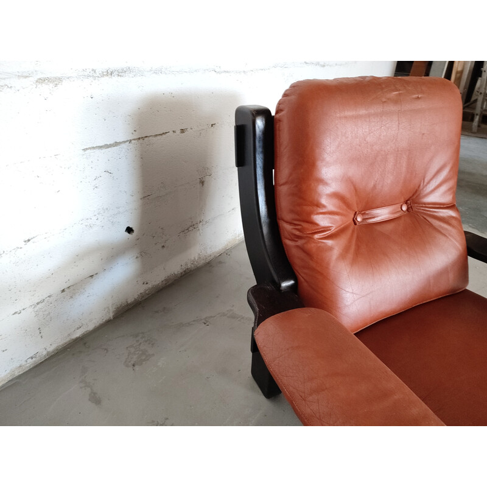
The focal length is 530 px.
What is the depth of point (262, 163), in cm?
106.7
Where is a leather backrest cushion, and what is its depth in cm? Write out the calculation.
Pixel: (369, 193)
Edges: (362, 77), (378, 319)
Span in pixels = sqrt((378 - 362)^2 + (319 - 77)^2) = 243 px
True span ≈ 51.3 cm
Distance from the camera = focal length * true span / span in pixels = 530 * 51.3 / 243 = 111.9 cm
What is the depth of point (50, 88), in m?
1.158
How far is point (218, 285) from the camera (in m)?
1.725
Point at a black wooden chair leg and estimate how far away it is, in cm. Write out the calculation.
Pixel: (263, 377)
Edges: (252, 353), (273, 397)
Span in pixels = sqrt((273 - 252)^2 + (397 - 353)^2) = 49 px
True span ≈ 11.9 cm
Distance from the camera = focal length * true span / span in pixels = 530 * 11.9 / 49 = 128.7 cm
